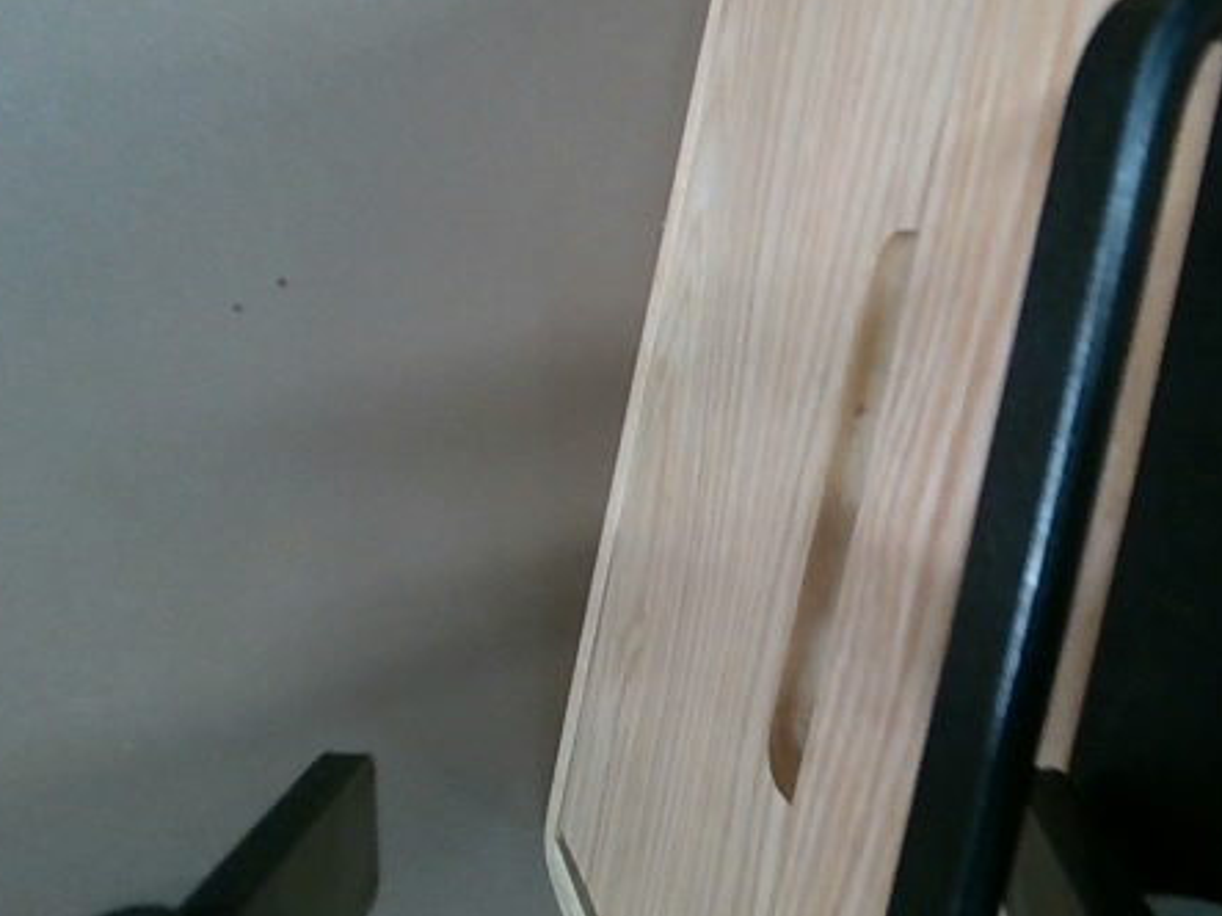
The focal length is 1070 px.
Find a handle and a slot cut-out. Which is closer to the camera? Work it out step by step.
Handle: pixel (1044, 503), depth: about 10.4 cm
Slot cut-out: pixel (837, 503), depth: about 22.0 cm
Compare the depths: 10.4 < 22.0
Closer: handle
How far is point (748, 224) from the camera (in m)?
0.281
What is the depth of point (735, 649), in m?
0.254
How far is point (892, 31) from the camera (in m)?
0.220
